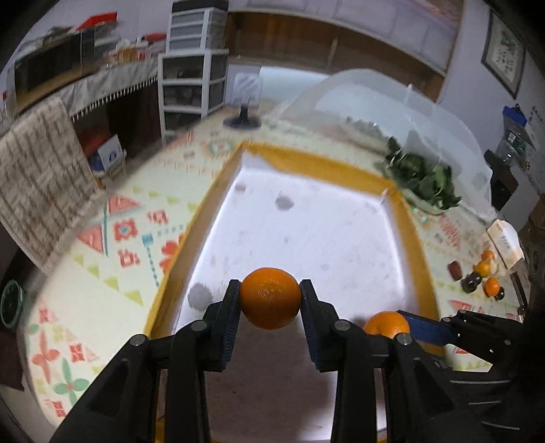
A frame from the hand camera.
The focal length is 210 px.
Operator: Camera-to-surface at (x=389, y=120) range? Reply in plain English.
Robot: Somewhere near 45 cm.
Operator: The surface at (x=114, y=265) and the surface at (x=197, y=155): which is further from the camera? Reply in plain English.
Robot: The surface at (x=197, y=155), I'd say.
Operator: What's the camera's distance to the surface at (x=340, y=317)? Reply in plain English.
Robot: Roughly 17 cm from the viewpoint.
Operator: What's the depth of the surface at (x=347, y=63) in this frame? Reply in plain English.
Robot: Somewhere near 102 cm.
